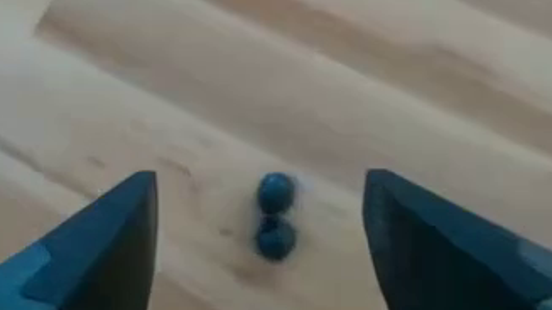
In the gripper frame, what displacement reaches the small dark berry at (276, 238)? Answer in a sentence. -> Move 10 millimeters to the right, 56 millimeters down and 66 millimeters forward.
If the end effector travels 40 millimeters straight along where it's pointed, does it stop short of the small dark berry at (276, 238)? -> yes
